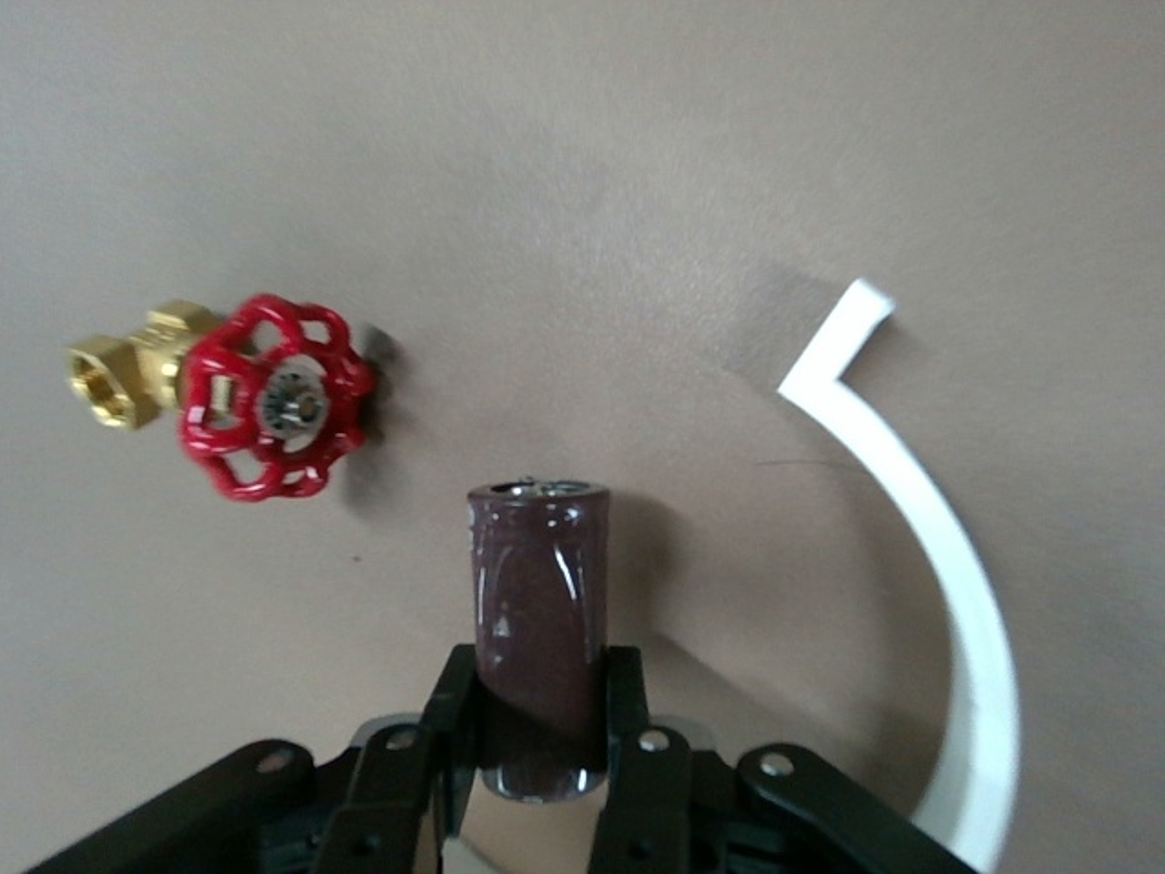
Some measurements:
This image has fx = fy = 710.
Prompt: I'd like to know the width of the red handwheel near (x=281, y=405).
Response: The span of the red handwheel near (x=281, y=405) from edge to edge is 4.0 centimetres.

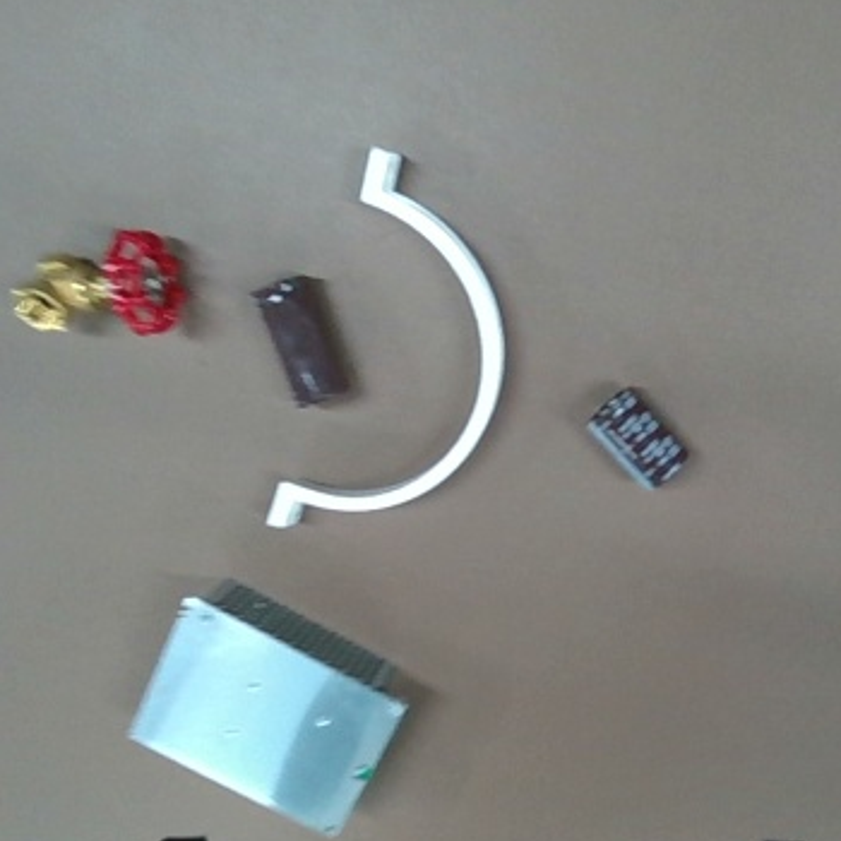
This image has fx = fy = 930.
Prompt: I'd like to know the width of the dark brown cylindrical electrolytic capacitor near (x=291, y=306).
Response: The span of the dark brown cylindrical electrolytic capacitor near (x=291, y=306) from edge to edge is 2.9 centimetres.

